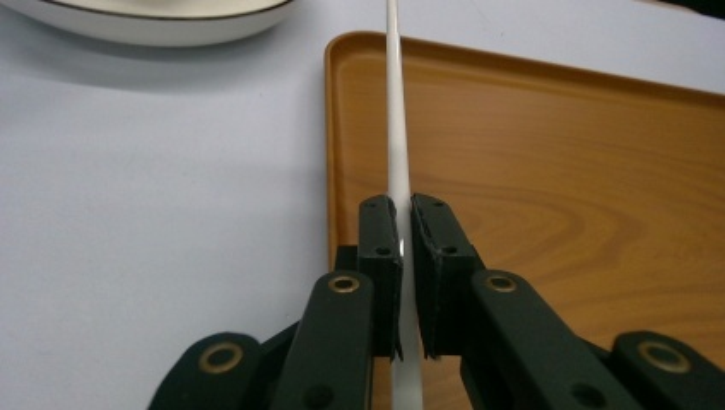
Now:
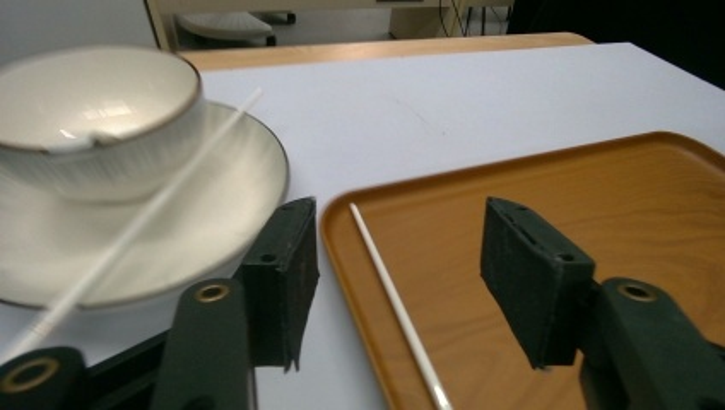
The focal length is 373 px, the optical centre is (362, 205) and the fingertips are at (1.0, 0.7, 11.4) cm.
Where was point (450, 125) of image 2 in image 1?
[513, 29]
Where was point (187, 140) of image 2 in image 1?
out of view
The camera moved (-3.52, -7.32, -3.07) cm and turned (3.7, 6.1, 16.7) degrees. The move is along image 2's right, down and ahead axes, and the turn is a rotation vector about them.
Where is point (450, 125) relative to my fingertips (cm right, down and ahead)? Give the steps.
Same point in image 1: (513, 29)
Lens distortion: small
Corrected for the turn = (513, 29) rotated by (-3.7, -6.1, -16.7) degrees = (416, 34)
Shift in y = 34 - 125 = -91 px
Pixels from centre = 34 - 205 = -171 px
Depth = (focal length * move down - pixels from centre * move ahead) / shift = (373 * (-7.32) - (-171) * (-3.07)) / (-91) = (-2730.36 - 524.97) / (-91) = -3255.33 / (-91) = 35.8 cm
Right of the camera = (x - centre x) * depth / focal length = (450 - 362) * 35.8 / 373 = 8.4 cm
Down from the camera = (y - centre y) * depth / focal length = (125 - 205) * 35.8 / 373 = -7.7 cm
Offset = (right, down, depth) - fingertips = (8.4, -7.7, 35.8) - (1.0, 0.7, 11.4) = (7.4, -8.4, 24.4) cm
Is that point where the fingertips would close? no
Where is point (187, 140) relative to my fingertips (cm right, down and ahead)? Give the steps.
Same point in image 1: out of view, so can't triangulate
Depth by eye: about 21.3 cm
Right of the camera = (x - centre x) * depth / focal length = (187 - 362) * 21.3 / 373 = -10.0 cm
Down from the camera = (y - centre y) * depth / focal length = (140 - 205) * 21.3 / 373 = -3.7 cm
Offset = (right, down, depth) - fingertips = (-10.0, -3.7, 21.3) - (1.0, 0.7, 11.4) = (-11.0, -4.4, 9.9) cm
Is that point where the fingertips would close? no
